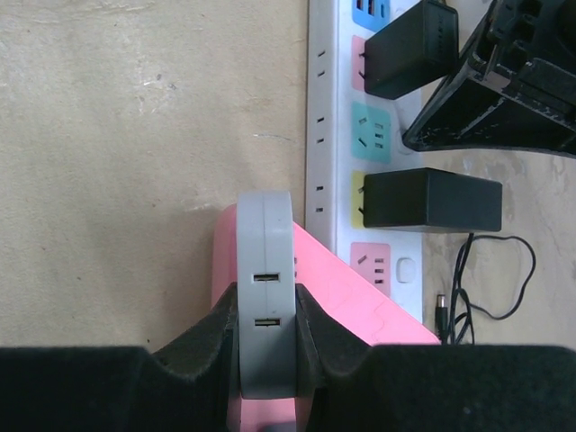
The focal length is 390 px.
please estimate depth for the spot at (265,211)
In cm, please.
around 11.4 centimetres
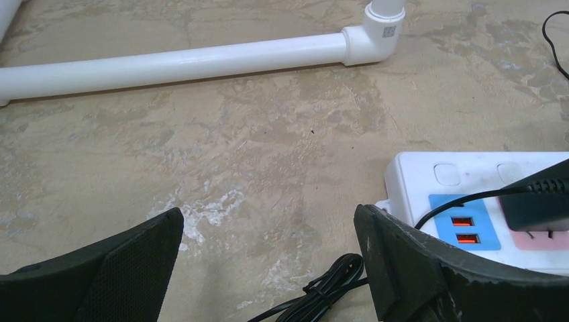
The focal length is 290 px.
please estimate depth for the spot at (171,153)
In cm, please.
around 22.2 centimetres
